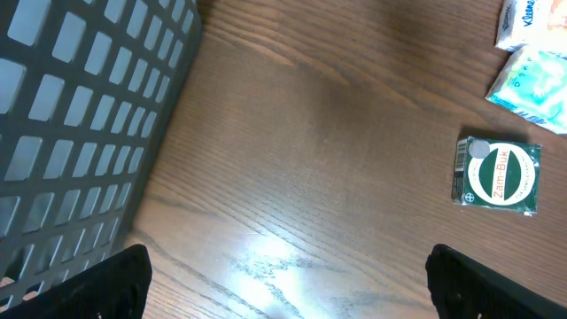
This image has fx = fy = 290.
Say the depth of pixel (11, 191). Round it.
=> Maybe 6in.
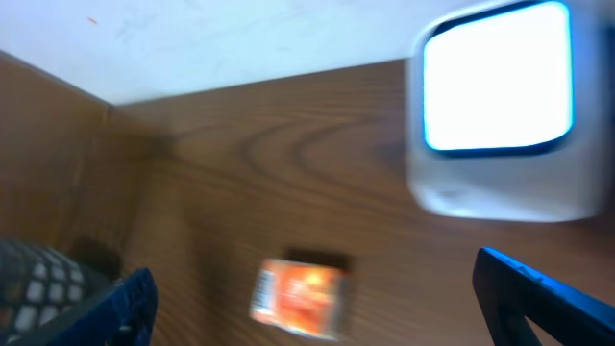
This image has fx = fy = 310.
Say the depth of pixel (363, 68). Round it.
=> Maybe 13in.
